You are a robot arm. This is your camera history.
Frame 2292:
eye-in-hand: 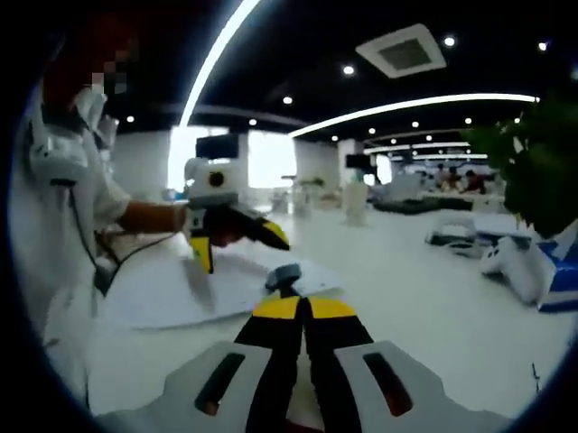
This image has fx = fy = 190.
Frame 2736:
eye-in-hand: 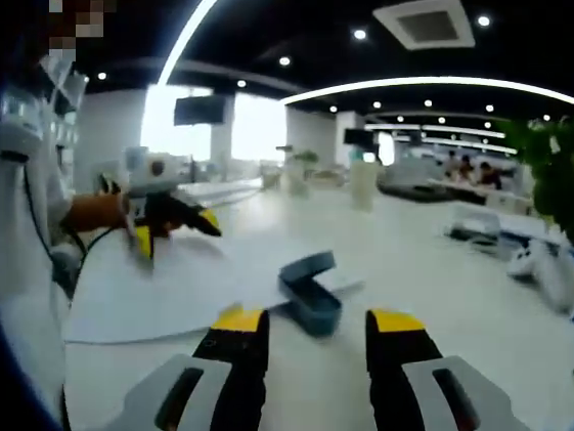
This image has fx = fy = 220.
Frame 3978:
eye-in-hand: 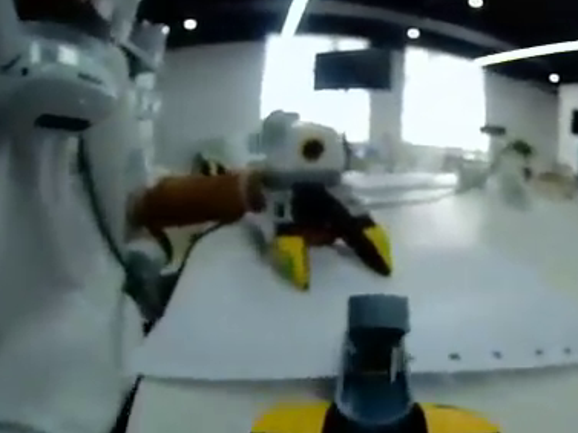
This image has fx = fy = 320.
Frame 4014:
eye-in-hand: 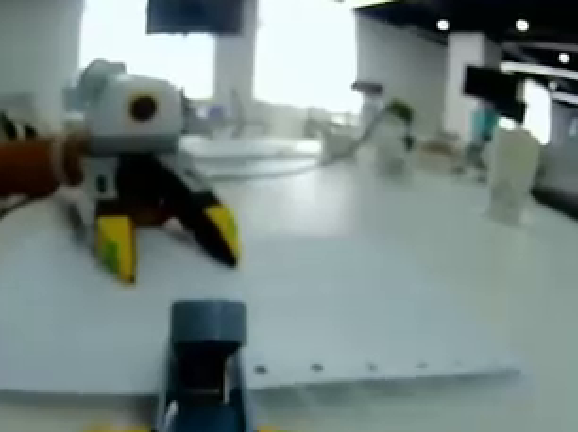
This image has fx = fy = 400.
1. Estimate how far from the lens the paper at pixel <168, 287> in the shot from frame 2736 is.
~0.6 feet
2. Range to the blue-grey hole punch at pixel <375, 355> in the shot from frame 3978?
~0.4 feet
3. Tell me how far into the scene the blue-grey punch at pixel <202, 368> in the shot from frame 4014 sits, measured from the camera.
~0.4 feet
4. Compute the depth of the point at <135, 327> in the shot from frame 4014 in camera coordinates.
~0.6 feet
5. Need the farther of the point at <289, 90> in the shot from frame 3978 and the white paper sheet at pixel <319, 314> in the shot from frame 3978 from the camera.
the point at <289, 90> in the shot from frame 3978
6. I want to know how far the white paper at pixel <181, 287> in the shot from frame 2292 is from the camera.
~0.7 feet
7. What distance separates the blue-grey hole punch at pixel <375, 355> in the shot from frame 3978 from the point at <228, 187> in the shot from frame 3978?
~1.2 feet
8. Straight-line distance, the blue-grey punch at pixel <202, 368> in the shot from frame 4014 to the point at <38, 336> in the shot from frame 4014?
~0.3 feet
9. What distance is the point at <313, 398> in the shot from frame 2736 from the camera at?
~0.3 feet
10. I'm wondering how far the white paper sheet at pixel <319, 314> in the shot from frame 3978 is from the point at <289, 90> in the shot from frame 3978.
~15.1 feet
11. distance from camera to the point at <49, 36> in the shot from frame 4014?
~11.6 feet
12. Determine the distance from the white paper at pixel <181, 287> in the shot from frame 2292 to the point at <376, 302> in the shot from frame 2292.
~0.8 feet
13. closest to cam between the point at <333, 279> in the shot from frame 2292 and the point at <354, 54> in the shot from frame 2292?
the point at <333, 279> in the shot from frame 2292
